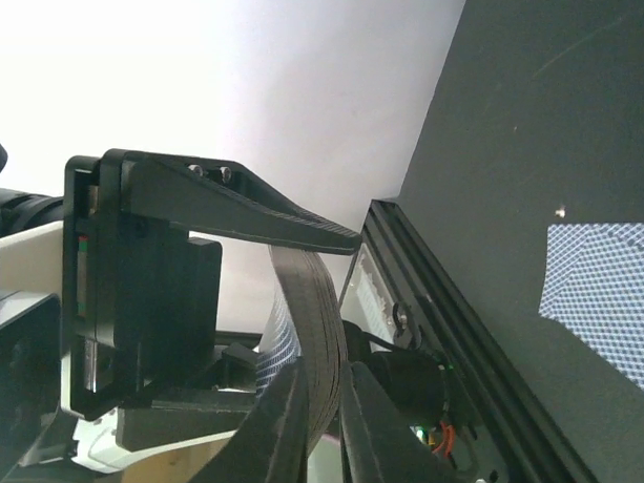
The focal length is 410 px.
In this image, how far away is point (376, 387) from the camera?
7.5 centimetres

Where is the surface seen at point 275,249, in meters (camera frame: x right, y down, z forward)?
(-0.015, 0.003, 0.132)

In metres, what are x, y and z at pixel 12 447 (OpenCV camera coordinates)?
(-0.081, 0.054, 0.105)

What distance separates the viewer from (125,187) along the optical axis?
0.134 meters

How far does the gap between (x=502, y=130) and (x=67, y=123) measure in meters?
0.496

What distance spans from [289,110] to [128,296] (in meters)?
0.430

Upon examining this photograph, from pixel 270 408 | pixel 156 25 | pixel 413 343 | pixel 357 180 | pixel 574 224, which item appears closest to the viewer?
pixel 270 408

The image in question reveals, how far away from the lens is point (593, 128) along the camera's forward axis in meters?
0.258

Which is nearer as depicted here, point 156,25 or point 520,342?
point 520,342

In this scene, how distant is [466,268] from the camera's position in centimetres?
37.0

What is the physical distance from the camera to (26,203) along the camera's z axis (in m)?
0.183

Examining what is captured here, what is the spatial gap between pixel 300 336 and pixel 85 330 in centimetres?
8.8

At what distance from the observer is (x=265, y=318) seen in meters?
0.697

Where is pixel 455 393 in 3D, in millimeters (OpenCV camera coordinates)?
(110, 126, 342)

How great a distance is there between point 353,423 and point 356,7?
0.513 m

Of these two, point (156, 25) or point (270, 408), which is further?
point (156, 25)

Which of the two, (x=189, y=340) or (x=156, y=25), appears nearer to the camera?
(x=189, y=340)

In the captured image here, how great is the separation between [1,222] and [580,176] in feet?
1.049

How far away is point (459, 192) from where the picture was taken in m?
0.398

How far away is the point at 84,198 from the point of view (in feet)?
0.468

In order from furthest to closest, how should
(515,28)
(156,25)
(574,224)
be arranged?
(156,25) > (515,28) > (574,224)

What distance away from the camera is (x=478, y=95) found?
15.21 inches

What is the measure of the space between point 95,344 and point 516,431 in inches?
10.60
